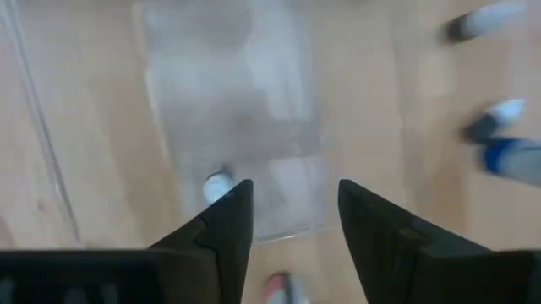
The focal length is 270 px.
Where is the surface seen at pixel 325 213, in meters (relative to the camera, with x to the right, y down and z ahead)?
(0.048, 0.052, 0.233)

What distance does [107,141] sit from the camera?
21.0 centimetres

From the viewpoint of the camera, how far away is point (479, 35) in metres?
0.216

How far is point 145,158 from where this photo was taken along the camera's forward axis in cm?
21.4

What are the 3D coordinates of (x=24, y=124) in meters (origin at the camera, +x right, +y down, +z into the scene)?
(-0.184, -0.021, 0.203)

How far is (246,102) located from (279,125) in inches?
1.24

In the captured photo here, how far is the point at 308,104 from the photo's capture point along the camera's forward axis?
0.217 meters

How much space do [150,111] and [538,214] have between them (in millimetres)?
343

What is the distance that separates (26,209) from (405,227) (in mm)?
269

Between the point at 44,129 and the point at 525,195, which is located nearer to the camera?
the point at 44,129

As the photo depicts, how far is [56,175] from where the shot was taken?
0.691 ft

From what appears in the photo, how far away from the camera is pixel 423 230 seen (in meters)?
0.066

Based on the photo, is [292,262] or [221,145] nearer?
[221,145]

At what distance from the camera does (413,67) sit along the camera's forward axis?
0.217m

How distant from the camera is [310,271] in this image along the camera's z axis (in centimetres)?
24.1

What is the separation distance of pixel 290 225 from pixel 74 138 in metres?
0.183

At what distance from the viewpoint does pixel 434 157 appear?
0.746ft

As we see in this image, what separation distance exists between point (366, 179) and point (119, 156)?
0.651ft

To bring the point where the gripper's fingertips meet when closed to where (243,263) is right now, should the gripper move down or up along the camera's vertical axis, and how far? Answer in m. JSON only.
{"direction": "down", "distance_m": 0.022}

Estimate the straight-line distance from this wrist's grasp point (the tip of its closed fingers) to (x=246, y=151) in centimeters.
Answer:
11.6

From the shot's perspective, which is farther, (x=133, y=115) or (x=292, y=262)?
(x=292, y=262)

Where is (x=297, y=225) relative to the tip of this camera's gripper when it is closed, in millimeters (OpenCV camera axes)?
(13, 44, 124)

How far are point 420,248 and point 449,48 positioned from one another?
221 millimetres

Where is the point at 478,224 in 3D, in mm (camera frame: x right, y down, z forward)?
(185, 64, 240)

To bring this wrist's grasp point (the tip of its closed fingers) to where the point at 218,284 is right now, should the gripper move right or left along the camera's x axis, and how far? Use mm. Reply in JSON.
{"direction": "left", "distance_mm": 23}
